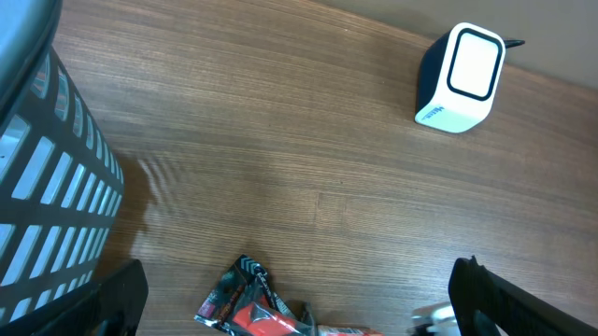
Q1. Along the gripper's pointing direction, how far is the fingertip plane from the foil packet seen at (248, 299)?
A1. 15.0 centimeters

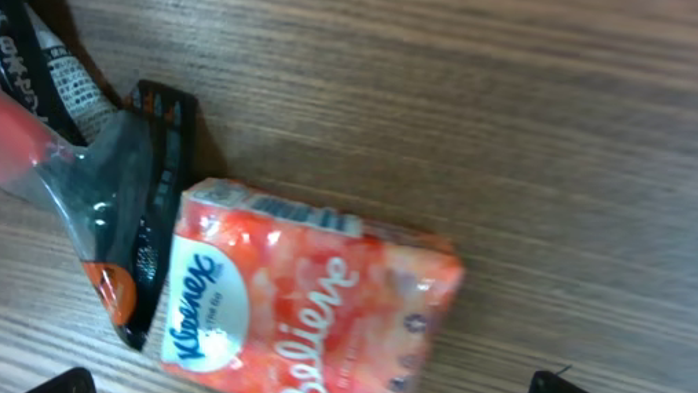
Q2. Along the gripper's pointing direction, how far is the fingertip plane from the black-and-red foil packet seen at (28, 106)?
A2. 5.3 centimeters

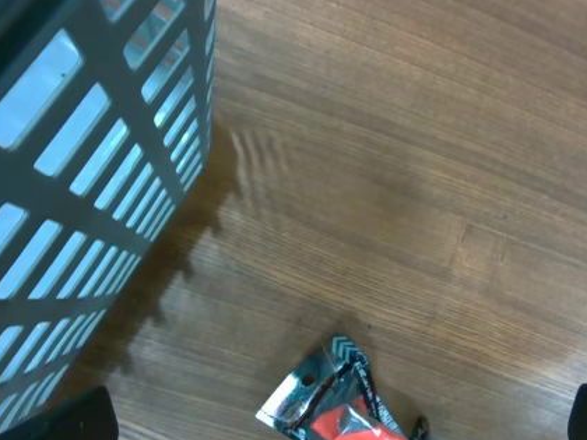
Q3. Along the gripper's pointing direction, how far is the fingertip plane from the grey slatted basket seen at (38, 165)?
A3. 3.6 centimeters

